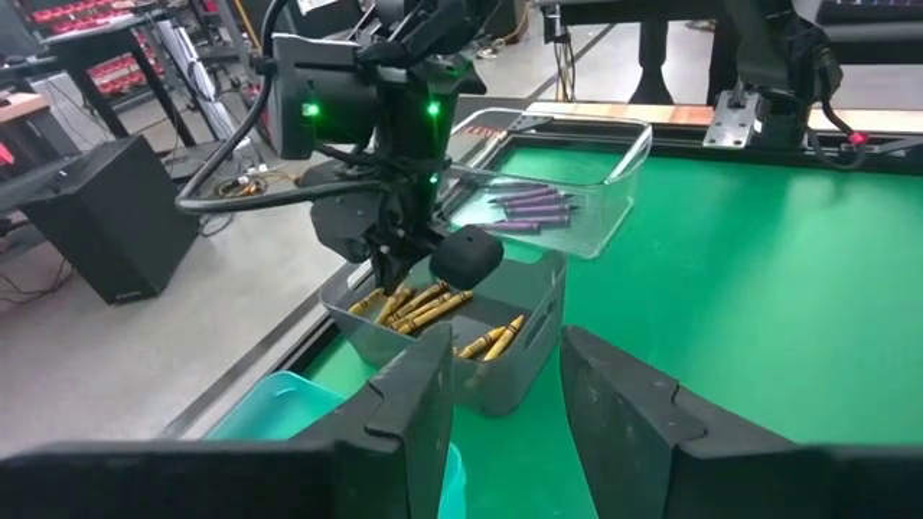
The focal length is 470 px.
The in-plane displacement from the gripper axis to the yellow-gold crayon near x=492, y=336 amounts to 1 inch right and 6 inches down.
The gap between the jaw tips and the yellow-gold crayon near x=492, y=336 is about 13 inches.
